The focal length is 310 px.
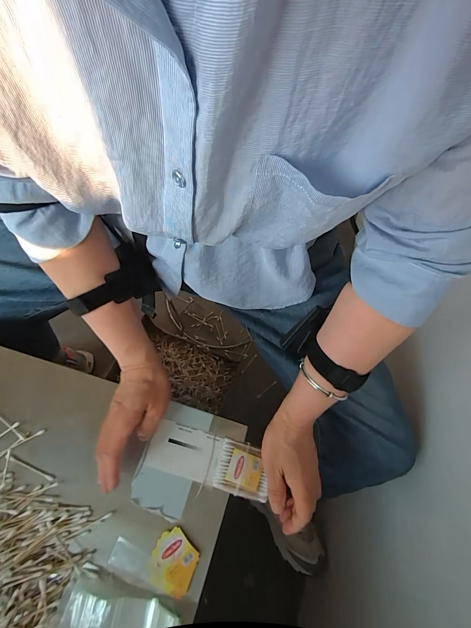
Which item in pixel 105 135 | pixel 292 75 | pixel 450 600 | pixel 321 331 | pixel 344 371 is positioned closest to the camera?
pixel 292 75

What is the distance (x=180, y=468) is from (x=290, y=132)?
0.404 meters

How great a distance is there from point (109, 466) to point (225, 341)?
0.606m

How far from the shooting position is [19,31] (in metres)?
0.153

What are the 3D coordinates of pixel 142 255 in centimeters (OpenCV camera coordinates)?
(-12.1, -7.6, 40.2)

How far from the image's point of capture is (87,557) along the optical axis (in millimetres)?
377

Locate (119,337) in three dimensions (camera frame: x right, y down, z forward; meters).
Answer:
(-0.133, 0.027, 0.358)

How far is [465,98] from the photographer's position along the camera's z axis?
0.482ft

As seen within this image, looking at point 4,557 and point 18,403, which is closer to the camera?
point 4,557

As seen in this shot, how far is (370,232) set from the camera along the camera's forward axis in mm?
268

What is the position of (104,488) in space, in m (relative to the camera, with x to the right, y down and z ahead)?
(-0.149, 0.199, 0.353)

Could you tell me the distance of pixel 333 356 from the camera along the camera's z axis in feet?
1.087

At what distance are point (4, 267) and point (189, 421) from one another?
0.338m

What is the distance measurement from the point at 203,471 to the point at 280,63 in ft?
1.407

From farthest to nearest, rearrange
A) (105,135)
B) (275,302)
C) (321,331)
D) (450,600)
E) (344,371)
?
(450,600) → (275,302) → (321,331) → (344,371) → (105,135)

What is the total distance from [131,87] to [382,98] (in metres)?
0.130

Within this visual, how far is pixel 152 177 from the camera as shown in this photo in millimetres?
212

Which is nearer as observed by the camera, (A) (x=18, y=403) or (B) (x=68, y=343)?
(A) (x=18, y=403)

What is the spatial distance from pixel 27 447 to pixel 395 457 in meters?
0.495

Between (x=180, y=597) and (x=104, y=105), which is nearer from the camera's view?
(x=104, y=105)

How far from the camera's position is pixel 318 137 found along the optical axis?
0.182m

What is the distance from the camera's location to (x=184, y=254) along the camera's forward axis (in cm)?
33.6

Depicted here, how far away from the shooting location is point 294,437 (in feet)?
1.180
